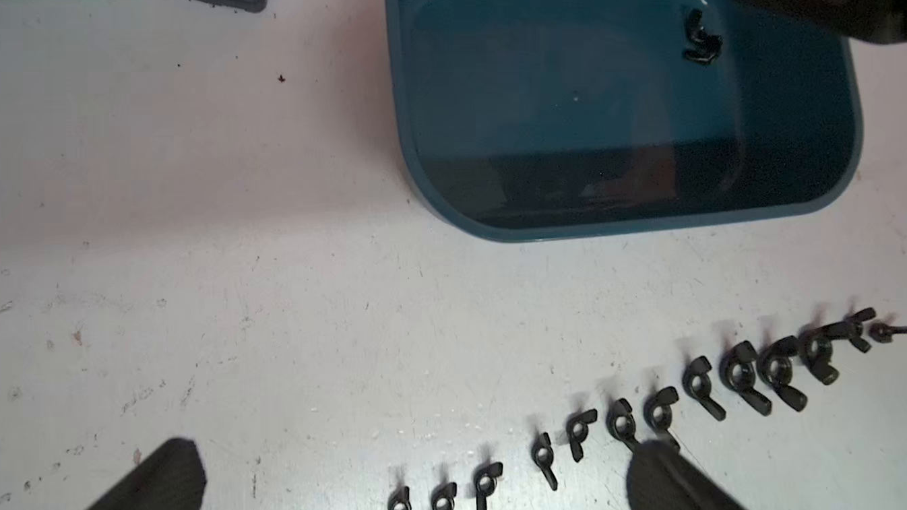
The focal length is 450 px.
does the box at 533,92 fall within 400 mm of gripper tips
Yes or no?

Yes

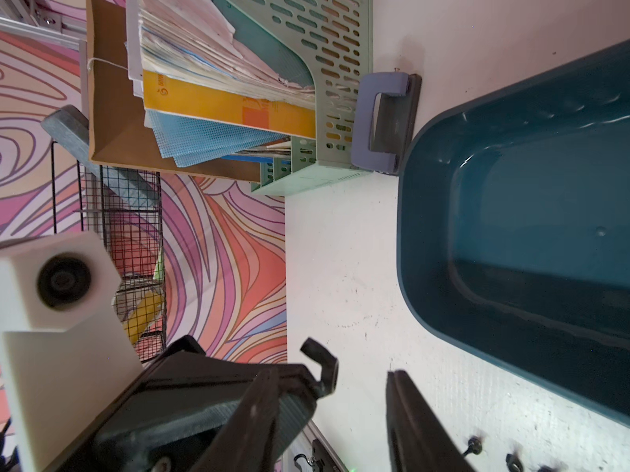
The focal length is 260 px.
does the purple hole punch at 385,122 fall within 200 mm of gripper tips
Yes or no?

No

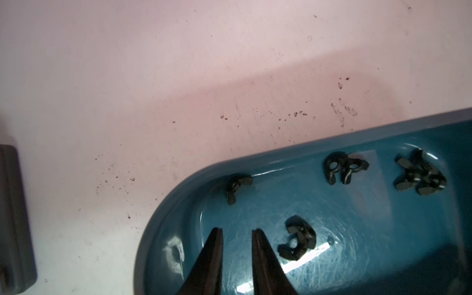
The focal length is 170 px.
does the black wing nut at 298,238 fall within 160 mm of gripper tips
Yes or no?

Yes

